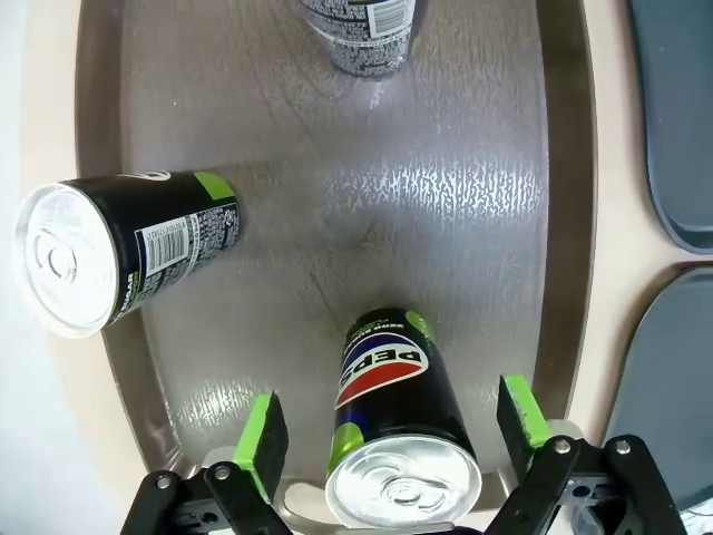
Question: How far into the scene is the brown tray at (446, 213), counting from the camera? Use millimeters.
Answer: 211 mm

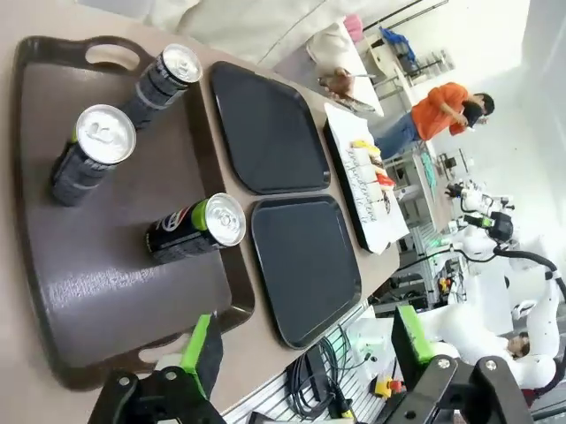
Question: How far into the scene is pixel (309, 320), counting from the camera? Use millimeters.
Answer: 562 mm

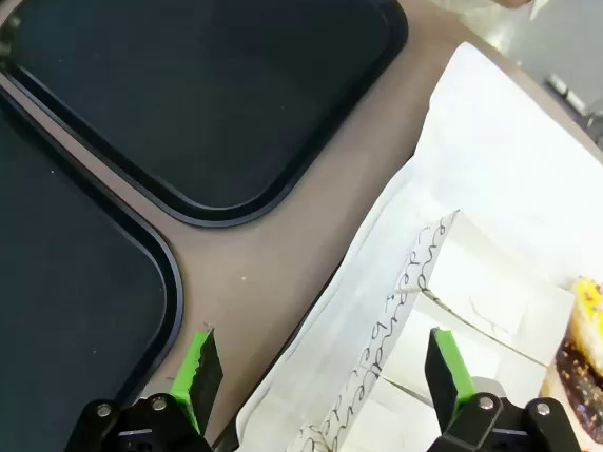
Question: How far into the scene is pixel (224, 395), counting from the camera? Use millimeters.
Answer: 234 mm

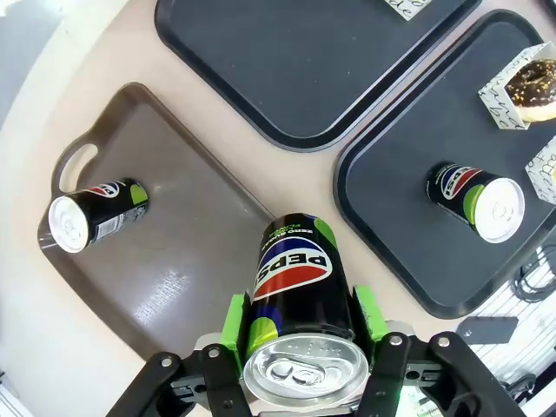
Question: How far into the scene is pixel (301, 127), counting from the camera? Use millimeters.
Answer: 312 mm

